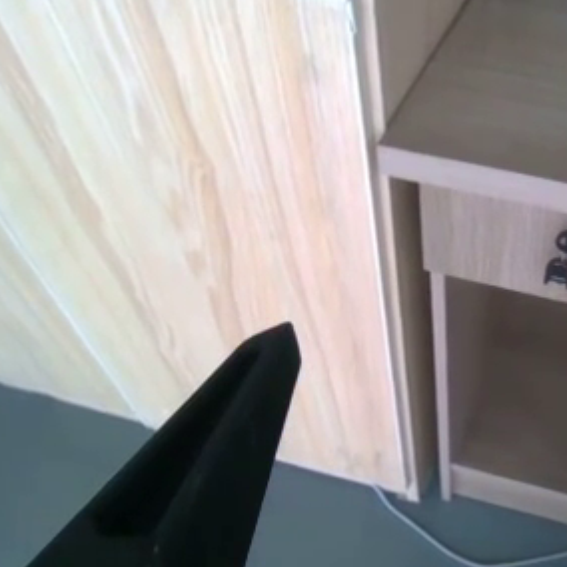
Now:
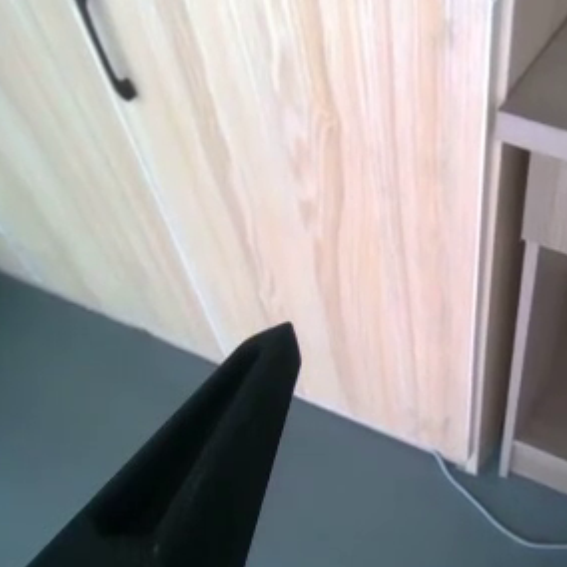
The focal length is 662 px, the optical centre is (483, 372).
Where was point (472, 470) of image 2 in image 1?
[413, 498]
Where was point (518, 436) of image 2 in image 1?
[454, 460]
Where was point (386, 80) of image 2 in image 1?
[254, 122]
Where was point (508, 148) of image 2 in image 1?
[394, 182]
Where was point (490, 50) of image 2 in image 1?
[358, 84]
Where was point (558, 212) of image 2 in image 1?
[457, 241]
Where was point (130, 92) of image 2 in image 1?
out of view
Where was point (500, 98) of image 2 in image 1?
[378, 131]
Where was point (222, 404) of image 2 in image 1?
on the gripper
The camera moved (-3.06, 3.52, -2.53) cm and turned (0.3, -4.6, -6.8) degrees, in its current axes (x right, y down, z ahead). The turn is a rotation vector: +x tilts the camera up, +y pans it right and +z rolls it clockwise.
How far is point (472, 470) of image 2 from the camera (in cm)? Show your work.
In image 1: (413, 498)
Lens distortion: small
Without the rotation = (413, 498) rotated by (-0.3, 4.6, 6.8) degrees = (452, 495)
Parallax in y = 495 - 470 = 25 px
Pixels from centre = 495 - 372 = 123 px
Depth = (focal length * move down - pixels from centre * move ahead) / parallax = (662 * 3.52 - 123 * (-2.53)) / 25 = (2330.24 - (-311.19)) / 25 = 2641.43 / 25 = 105.7 cm
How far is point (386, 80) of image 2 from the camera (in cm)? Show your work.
In image 1: (254, 122)
Lens distortion: small
Without the rotation = (254, 122) rotated by (-0.3, 4.6, 6.8) degrees = (342, 110)
Parallax in x = 342 - 386 = -44 px
Pixels from centre = 342 - 483 = -141 px
Depth = (focal length * move right - pixels from centre * move ahead) / parallax = (662 * (-3.06) - (-141) * (-2.53)) / (-44) = (-2025.72 - 356.73) / (-44) = -2382.45 / (-44) = 54.1 cm
